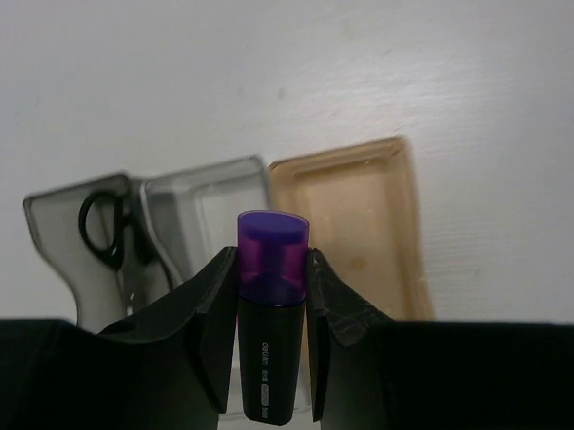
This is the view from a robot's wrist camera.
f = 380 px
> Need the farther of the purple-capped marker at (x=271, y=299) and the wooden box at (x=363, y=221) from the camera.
wooden box
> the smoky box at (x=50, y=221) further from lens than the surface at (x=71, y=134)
no
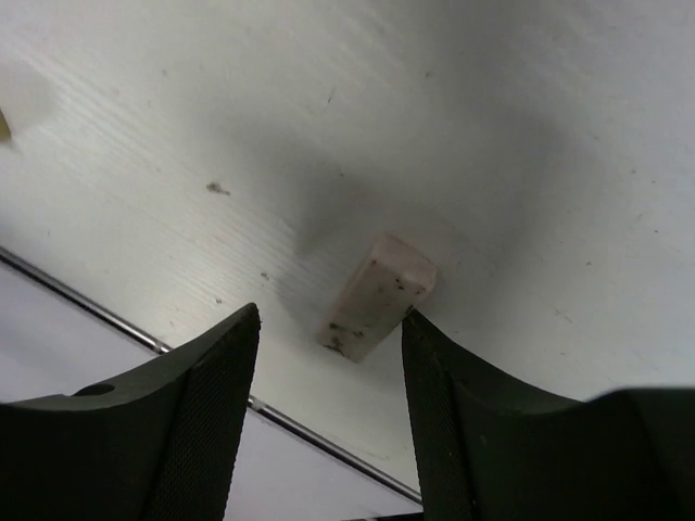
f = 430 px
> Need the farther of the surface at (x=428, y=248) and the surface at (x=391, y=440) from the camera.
surface at (x=391, y=440)
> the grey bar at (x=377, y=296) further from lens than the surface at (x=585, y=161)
yes
